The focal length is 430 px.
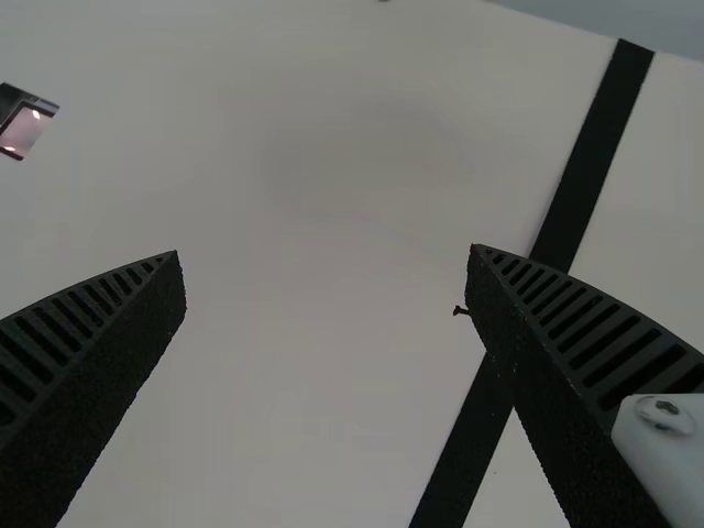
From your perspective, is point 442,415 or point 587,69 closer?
point 442,415

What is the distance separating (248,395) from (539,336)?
205 millimetres

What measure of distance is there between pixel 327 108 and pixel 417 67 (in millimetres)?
68

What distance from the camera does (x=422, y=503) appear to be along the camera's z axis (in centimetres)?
22.6

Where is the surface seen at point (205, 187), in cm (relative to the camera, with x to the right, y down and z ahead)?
(-10.0, -5.1, 29.2)

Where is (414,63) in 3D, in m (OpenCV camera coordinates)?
(0.042, -0.138, 0.296)

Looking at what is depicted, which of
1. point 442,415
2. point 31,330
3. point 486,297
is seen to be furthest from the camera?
point 442,415

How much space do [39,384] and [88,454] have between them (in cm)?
1.8

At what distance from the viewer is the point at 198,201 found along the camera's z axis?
0.951 ft

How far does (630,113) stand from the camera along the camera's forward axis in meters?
0.27

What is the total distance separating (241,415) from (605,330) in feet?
0.71

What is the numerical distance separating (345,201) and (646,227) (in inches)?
6.99

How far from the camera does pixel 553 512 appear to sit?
0.716 ft

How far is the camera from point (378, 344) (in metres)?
0.25

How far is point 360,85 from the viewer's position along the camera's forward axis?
0.30 metres

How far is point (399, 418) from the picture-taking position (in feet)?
0.78

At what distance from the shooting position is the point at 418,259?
26.0cm

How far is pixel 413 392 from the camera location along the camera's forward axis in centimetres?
24.1

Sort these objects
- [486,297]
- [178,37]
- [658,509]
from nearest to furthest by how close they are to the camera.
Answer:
[658,509] < [486,297] < [178,37]

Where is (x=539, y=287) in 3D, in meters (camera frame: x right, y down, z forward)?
(0.042, 0.005, 0.096)

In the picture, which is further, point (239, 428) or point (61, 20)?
point (61, 20)

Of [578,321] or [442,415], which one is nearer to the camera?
[578,321]

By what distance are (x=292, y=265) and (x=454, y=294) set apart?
0.10m
